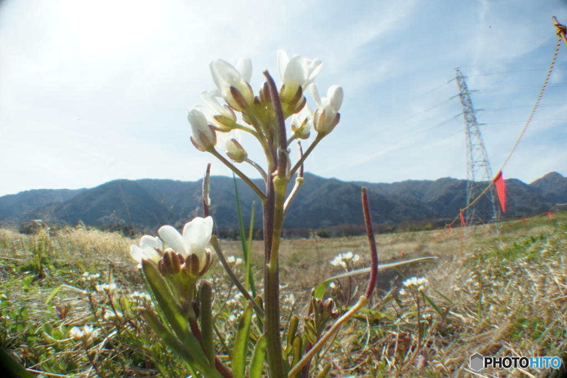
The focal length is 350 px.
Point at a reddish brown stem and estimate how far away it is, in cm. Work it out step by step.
Pixel: (372, 244)
Endpoints: (364, 187), (371, 294)
Size in pixels = √((371 − 364)² + (294 − 187)²) = 107 px
Actual size ≈ 1.6 cm
Distance from the camera = focal length × actual size / size in pixels = 350 × 1.6 / 107 = 5.2 cm
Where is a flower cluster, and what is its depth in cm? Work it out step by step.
Pixel: (261, 107)
Endpoints: (189, 121), (341, 89)
Size in pixels = √((341 − 189)² + (121 − 89)²) = 155 px
Actual size ≈ 2.2 cm
Distance from the camera = focal length × actual size / size in pixels = 350 × 2.2 / 155 = 5.0 cm
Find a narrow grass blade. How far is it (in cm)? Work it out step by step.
Pixel: (243, 239)
Endpoints: (233, 174), (253, 296)
Size in pixels = √((253 − 233)² + (296 − 174)²) = 124 px
Actual size ≈ 2.3 cm
Distance from the camera = focal length × actual size / size in pixels = 350 × 2.3 / 124 = 6.5 cm
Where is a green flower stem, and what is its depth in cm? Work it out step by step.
Pixel: (234, 277)
Endpoints: (211, 236), (262, 320)
Size in pixels = √((262 − 211)² + (320 − 236)²) = 98 px
Actual size ≈ 1.3 cm
Distance from the camera = focal length × actual size / size in pixels = 350 × 1.3 / 98 = 4.6 cm
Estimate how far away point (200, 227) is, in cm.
4.5
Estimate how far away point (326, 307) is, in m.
0.054
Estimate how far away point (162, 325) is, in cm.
3.8
